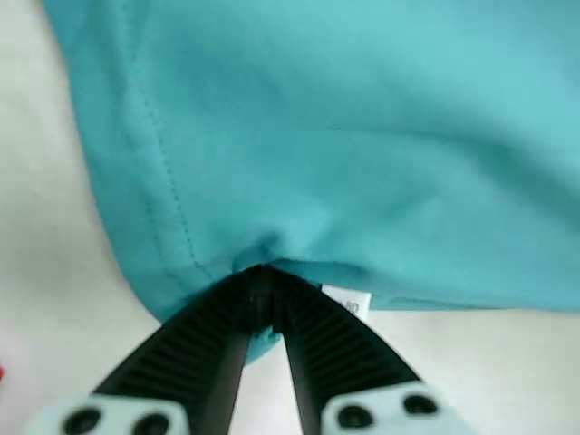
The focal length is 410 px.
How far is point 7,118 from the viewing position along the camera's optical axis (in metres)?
0.10

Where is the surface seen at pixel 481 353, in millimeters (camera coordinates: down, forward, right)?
(45, 137, 64)

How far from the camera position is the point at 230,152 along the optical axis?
118 mm

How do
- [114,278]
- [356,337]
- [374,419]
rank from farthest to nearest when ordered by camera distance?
[114,278]
[356,337]
[374,419]

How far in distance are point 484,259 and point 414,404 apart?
70 mm

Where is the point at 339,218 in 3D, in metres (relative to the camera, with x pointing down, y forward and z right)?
(0.000, 0.126, 0.015)

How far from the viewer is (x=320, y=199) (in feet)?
0.41

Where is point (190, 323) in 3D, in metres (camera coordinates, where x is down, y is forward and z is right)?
(0.026, 0.100, -0.024)

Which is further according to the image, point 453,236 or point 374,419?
point 453,236

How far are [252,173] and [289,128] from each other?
0.056 ft

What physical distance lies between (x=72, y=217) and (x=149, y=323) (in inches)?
1.56

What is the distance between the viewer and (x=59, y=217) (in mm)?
114

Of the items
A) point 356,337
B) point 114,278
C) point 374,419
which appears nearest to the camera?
point 374,419

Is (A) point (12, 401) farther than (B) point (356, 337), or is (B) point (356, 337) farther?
(A) point (12, 401)

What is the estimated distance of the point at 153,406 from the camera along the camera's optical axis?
73 millimetres

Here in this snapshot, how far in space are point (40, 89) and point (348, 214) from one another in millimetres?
89

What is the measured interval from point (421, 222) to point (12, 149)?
0.381ft

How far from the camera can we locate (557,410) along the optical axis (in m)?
0.15

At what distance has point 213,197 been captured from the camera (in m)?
0.12

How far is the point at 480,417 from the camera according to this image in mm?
150

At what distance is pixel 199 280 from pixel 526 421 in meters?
0.13

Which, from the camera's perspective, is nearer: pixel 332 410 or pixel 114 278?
pixel 332 410

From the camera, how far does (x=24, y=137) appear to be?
0.341ft
